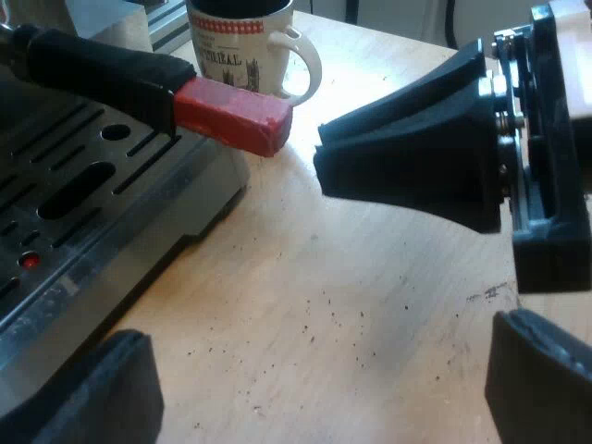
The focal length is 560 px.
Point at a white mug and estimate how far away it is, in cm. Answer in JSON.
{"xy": [254, 46], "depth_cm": 41.8}
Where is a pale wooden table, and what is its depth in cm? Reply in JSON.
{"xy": [370, 278], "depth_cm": 36.5}
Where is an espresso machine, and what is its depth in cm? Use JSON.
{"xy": [112, 249], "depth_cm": 31.1}
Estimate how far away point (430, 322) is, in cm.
34.2
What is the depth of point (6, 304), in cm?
27.7
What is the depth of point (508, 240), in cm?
39.4
